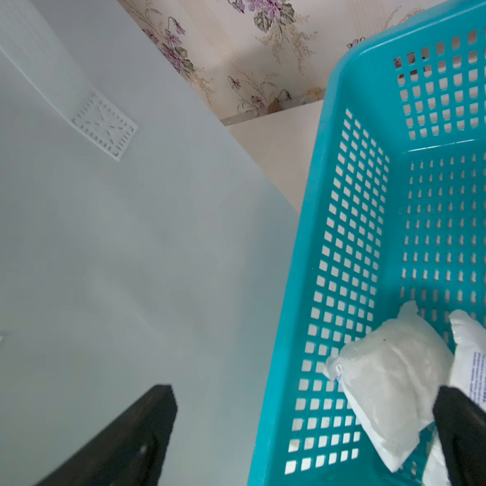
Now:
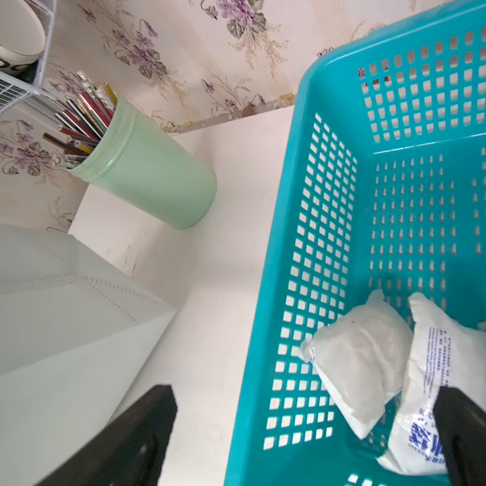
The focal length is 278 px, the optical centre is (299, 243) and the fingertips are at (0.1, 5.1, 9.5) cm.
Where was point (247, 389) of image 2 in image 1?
[269, 408]
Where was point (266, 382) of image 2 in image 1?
[289, 401]
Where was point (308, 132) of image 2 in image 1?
[337, 130]
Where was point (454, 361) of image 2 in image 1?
out of view
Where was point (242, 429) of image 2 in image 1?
[263, 452]
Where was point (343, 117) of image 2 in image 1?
[376, 112]
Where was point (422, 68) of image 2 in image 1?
[468, 55]
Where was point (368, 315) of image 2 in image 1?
[402, 332]
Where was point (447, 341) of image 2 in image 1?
out of view
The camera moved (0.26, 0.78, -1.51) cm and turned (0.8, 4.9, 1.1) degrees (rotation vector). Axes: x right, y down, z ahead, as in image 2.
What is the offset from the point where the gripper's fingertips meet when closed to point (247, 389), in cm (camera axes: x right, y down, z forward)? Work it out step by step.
Match in image 1: (269, 408)
Lens distortion: small
Corrected for the turn = (269, 408) rotated by (-0.8, -4.9, -1.1) degrees = (248, 416)
Shift in y = 416 - 389 = 27 px
Pixels from centre = 416 - 243 = 173 px
Depth = (focal length · move down - pixels from centre · move ahead) / shift = (278 · 0.78 - 173 · (-1.51)) / 27 = (216.84 - (-261.23)) / 27 = 478.07 / 27 = 17.7 cm
Right of the camera ≈ -3.3 cm
Down from the camera ≈ 8.7 cm
Offset = (right, down, depth) - fingertips = (-3.3, 8.7, 17.7) - (0.1, 5.1, 9.5) = (-3.4, 3.6, 8.2) cm
Between the fingers? no
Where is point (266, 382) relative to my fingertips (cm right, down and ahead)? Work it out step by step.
Match in image 1: (289, 401)
Lens distortion: small
Corrected for the turn = (289, 401) rotated by (-0.8, -4.9, -1.1) degrees = (268, 408)
Shift in y = 408 - 382 = 26 px
Pixels from centre = 408 - 243 = 165 px
Depth = (focal length · move down - pixels from centre · move ahead) / shift = (278 · 0.78 - 165 · (-1.51)) / 26 = (216.84 - (-249.15)) / 26 = 465.99 / 26 = 17.9 cm
Right of the camera ≈ -2.1 cm
Down from the camera ≈ 8.4 cm
Offset = (right, down, depth) - fingertips = (-2.1, 8.4, 17.9) - (0.1, 5.1, 9.5) = (-2.2, 3.3, 8.4) cm
Between the fingers? no
